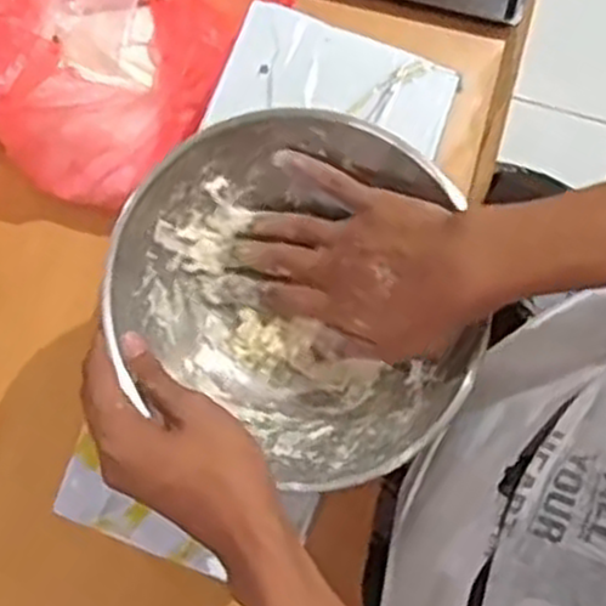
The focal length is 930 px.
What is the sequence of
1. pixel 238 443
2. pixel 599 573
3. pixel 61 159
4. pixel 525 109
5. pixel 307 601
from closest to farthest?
pixel 599 573
pixel 307 601
pixel 238 443
pixel 61 159
pixel 525 109

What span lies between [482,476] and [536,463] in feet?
0.218

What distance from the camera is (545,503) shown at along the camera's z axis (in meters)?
0.417

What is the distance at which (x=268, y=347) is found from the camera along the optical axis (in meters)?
0.597

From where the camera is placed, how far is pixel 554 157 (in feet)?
5.286

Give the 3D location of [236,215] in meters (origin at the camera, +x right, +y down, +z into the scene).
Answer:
(-0.043, -0.057, 0.602)

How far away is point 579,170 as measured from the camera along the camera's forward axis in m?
1.615

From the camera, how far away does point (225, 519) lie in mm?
466

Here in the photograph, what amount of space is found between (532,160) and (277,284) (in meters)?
1.142

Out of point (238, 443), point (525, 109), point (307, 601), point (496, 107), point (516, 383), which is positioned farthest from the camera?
point (525, 109)

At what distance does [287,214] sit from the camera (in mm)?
605

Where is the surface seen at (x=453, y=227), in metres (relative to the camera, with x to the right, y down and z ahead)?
(0.079, -0.040, 0.493)

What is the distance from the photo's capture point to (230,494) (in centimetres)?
47.1

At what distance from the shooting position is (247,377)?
60.2 cm

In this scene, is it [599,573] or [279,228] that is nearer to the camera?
[599,573]

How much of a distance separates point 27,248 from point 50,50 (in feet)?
0.526

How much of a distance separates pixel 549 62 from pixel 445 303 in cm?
134.4

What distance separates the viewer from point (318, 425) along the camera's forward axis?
58.8cm

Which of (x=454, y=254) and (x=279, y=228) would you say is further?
(x=279, y=228)

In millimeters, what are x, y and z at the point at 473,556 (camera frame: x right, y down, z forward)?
(84, 125, 473)

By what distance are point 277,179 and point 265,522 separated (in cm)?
22.7

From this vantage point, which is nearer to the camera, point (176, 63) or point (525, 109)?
point (176, 63)

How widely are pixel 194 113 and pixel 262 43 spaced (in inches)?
3.29
